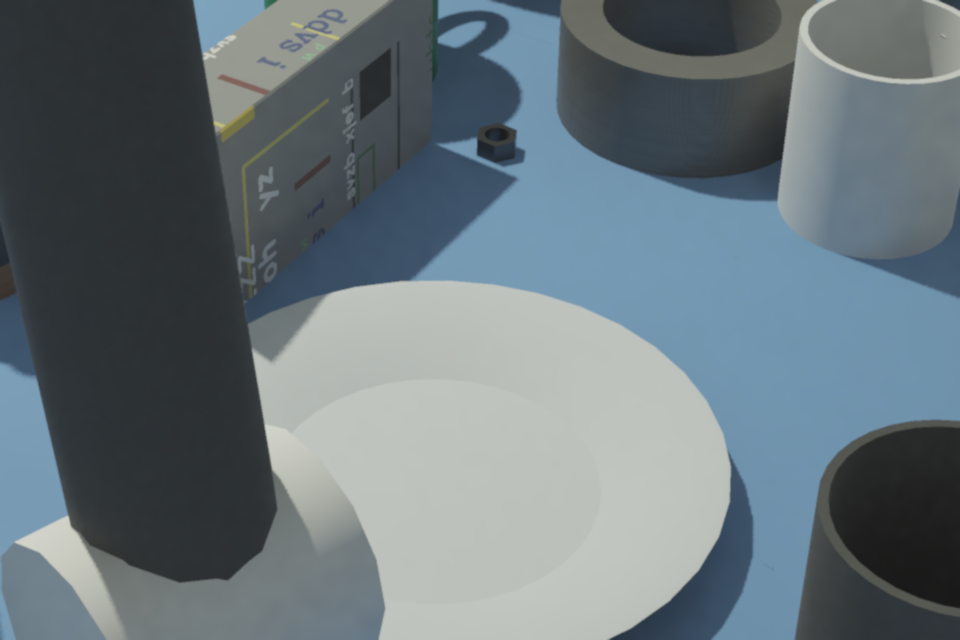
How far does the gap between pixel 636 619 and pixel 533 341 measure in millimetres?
147

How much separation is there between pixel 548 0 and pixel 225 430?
53.1 centimetres

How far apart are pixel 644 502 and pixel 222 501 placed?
22.9cm

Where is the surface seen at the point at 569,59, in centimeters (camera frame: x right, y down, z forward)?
(3.8, -10.9, 88.3)

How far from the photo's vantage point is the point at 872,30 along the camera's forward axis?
33.38 inches

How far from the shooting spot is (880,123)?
795 millimetres

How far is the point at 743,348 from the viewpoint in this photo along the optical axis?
0.786 meters

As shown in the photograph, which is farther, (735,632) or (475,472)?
(475,472)

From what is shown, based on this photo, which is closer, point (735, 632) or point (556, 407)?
point (735, 632)

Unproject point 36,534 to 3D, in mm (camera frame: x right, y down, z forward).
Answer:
(-111, 54, 526)

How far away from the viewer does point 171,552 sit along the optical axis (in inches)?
20.00

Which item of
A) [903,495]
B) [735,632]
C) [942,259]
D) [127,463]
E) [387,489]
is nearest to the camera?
[127,463]

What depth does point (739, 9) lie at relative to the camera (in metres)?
0.923

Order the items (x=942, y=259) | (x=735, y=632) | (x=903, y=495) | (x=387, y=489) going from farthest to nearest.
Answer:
(x=942, y=259) → (x=387, y=489) → (x=735, y=632) → (x=903, y=495)

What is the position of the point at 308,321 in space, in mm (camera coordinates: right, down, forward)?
(-63, 1, 770)

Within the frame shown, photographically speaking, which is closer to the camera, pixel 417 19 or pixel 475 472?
pixel 475 472

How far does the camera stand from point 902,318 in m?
0.803

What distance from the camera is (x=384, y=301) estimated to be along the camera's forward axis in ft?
2.559

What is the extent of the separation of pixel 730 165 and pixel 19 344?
0.985 feet

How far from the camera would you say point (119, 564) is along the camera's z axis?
0.510m

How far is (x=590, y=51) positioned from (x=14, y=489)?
0.994 ft

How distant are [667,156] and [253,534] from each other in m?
0.395

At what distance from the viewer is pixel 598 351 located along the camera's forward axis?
76.1 centimetres
